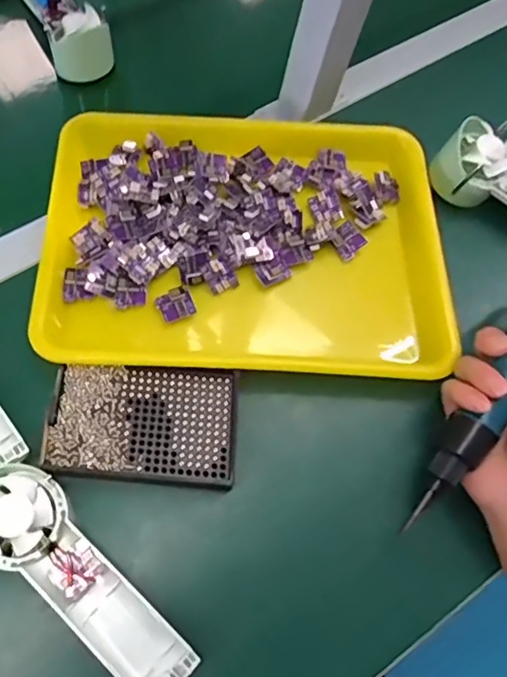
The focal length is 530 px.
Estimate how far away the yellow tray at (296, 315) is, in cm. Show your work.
Edges: (41, 245), (446, 263)
Actual size ≈ 34.7 cm
Size in pixels = sqrt((446 - 41)^2 + (263 - 245)^2) = 405 px
Distance = focal length * actual size / size in pixels = 530 * 34.7 / 405 = 45.4 cm
